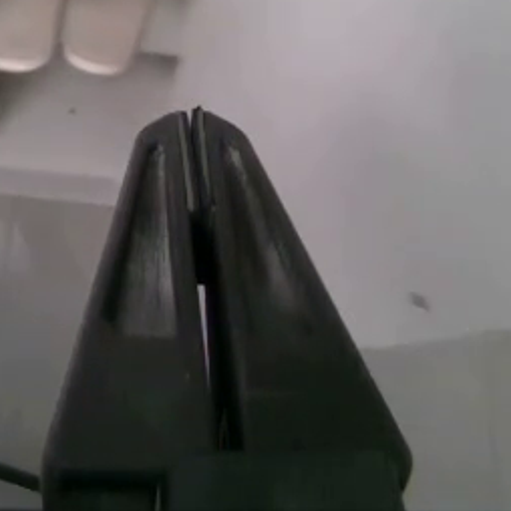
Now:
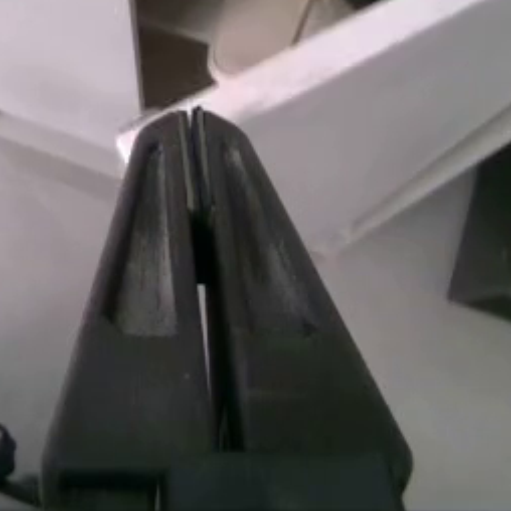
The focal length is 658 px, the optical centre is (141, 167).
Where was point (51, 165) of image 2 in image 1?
out of view
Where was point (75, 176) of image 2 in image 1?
out of view
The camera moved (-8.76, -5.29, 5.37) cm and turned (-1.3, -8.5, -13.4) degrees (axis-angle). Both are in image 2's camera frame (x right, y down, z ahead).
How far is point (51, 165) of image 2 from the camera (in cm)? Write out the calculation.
Match in image 1: out of view, so can't triangulate
Depth by eye ≈ 97.1 cm
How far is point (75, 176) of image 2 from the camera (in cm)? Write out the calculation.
Match in image 1: out of view, so can't triangulate
Depth by eye ≈ 96.5 cm
